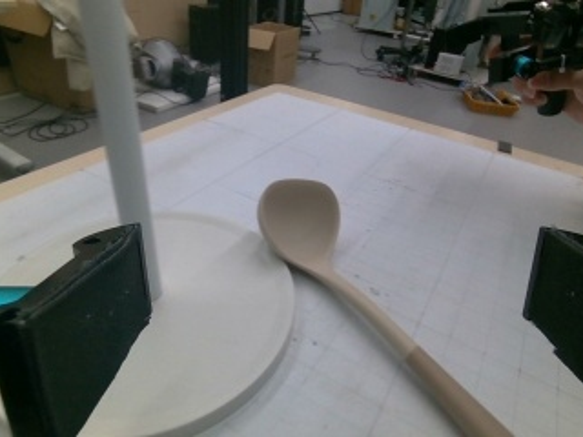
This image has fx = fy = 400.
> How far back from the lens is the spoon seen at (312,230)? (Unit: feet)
1.1 ft
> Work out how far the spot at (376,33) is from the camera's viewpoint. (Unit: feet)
14.8 ft
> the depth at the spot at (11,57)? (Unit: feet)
7.0 ft
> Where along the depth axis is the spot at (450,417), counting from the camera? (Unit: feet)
0.8 ft
